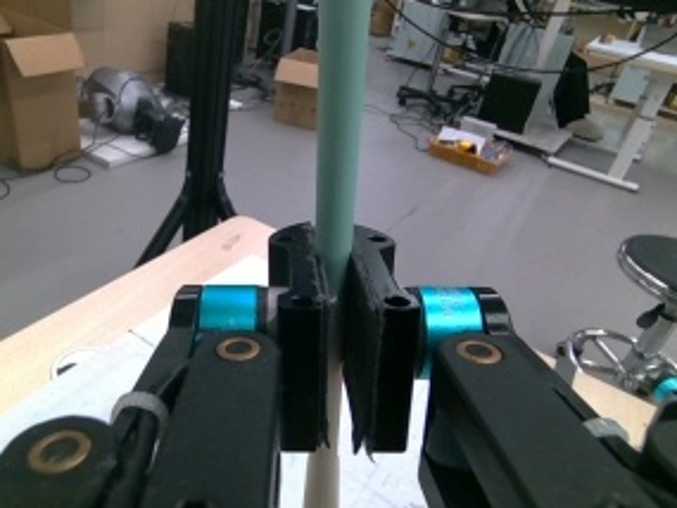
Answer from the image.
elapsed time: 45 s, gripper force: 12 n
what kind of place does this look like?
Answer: it looks like a workshop or lab with a grey floor and equipment around.
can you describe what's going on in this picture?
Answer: a black gripper with shiny blue parts is closed around an upright pole that's green on top and pale lower down. below it is a light wooden table with something white laid over it. behind that is a grey floor with cardboard boxes, cables, a round stool and other equipment.
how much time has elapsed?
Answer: 45 seconds
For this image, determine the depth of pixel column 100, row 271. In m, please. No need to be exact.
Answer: 1.5
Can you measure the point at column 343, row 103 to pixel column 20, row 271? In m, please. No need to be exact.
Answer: 1.7
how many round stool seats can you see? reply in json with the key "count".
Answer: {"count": 1}
